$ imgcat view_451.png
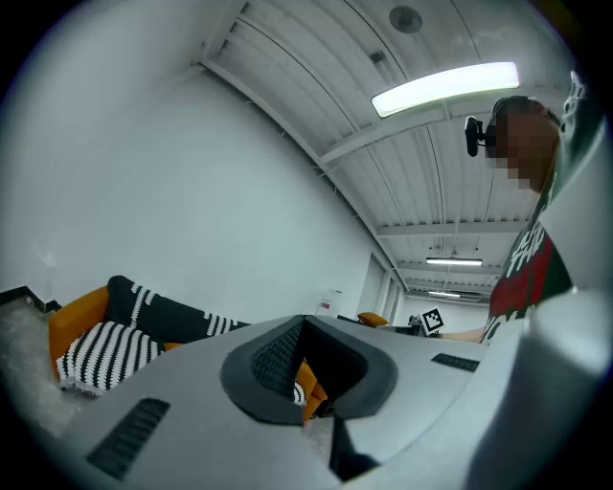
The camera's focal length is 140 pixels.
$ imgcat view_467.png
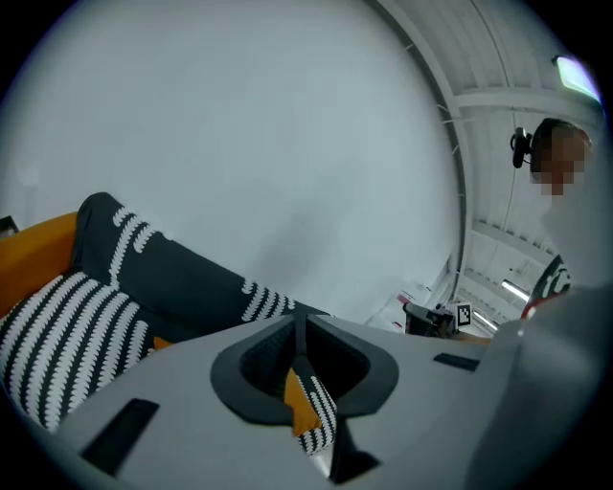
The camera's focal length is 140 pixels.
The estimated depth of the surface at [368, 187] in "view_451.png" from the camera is 1.81m.
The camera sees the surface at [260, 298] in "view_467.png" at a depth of 0.60m.
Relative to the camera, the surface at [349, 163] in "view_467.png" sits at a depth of 0.58m.
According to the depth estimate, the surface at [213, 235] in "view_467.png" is 0.47m from the camera.
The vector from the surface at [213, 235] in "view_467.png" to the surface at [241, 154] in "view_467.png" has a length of 0.30m.
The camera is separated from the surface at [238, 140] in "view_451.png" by 1.07m.
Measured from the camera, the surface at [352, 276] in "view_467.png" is 0.86m away.
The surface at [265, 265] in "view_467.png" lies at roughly 0.59m from the camera.
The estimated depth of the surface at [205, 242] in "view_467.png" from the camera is 0.46m.
